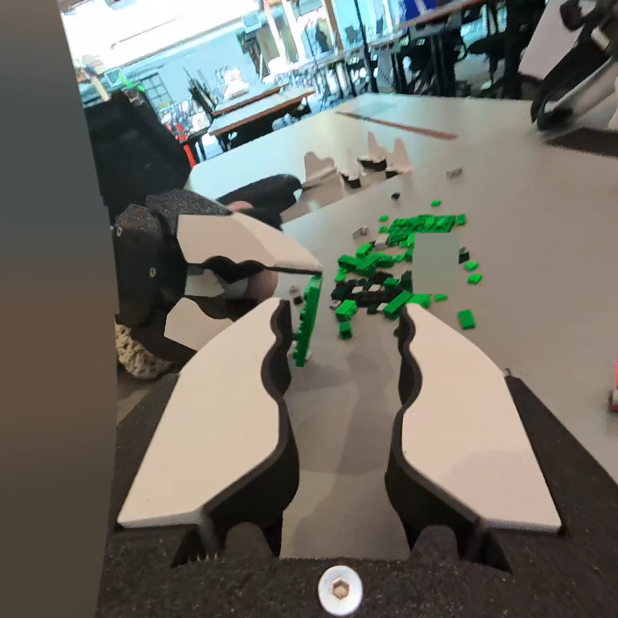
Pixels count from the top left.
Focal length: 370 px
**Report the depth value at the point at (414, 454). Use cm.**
6.9

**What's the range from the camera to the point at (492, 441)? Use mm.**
70

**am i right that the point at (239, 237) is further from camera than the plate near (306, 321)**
yep

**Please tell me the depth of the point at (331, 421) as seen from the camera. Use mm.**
211

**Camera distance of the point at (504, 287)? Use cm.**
24.6

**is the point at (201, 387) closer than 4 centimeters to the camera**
nope

